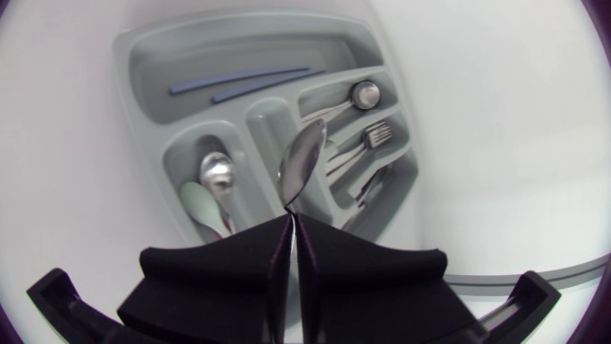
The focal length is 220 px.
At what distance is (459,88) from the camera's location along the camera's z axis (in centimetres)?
43.6

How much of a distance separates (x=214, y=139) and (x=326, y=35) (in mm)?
243

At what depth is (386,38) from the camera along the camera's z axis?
1.692ft

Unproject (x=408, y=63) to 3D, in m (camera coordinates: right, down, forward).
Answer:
(0.316, -0.277, 0.514)

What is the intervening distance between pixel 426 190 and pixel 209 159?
0.67 metres

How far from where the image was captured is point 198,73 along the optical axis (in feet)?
0.55

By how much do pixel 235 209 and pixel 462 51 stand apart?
62.2 centimetres

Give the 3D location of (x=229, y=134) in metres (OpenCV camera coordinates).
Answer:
(-0.048, -0.019, 0.149)

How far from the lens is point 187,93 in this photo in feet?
0.53

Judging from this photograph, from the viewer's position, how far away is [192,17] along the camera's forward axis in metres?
0.13

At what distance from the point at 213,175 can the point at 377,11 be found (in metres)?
0.65

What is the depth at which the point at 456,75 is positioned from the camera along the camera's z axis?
429 millimetres

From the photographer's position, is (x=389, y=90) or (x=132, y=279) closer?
(x=132, y=279)

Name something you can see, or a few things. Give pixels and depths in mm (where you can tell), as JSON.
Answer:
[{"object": "metal spoon", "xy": [303, 160]}, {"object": "organizer", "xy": [143, 57], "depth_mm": 123}]

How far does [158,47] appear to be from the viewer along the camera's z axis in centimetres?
12.8

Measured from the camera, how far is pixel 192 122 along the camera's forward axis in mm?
129

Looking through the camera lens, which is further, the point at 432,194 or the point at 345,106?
the point at 432,194

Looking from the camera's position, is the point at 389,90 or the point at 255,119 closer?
the point at 255,119
